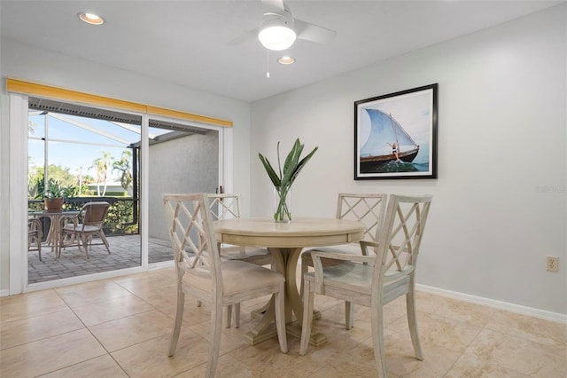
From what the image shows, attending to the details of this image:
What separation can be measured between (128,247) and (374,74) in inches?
150

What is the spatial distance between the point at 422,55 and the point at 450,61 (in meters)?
0.29

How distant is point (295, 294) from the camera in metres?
2.08

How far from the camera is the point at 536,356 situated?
180 centimetres

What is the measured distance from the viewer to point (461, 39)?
9.07 ft

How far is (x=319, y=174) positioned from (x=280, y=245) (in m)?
2.39

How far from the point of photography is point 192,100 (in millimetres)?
4180

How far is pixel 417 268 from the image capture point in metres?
3.05

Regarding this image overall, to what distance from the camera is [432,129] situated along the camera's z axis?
2.91m

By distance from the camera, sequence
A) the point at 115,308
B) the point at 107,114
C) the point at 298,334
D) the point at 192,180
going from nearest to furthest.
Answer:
the point at 298,334, the point at 115,308, the point at 107,114, the point at 192,180

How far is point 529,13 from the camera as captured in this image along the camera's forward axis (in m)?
2.42

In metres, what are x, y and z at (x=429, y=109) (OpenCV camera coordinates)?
(1.40, -0.76, 2.95)

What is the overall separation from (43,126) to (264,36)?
9.05 ft

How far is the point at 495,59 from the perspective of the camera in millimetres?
2590

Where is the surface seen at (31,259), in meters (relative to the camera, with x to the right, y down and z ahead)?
(-2.72, 0.76, 3.32)

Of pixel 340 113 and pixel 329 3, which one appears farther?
pixel 340 113

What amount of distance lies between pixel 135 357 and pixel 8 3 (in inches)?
106

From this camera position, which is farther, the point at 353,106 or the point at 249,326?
the point at 353,106

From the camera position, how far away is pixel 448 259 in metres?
2.85

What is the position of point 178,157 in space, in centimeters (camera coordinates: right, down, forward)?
(-177, -53, 517)

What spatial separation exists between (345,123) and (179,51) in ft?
6.45

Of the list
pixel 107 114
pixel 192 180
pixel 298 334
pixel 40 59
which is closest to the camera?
pixel 298 334

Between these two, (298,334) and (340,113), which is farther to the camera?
(340,113)
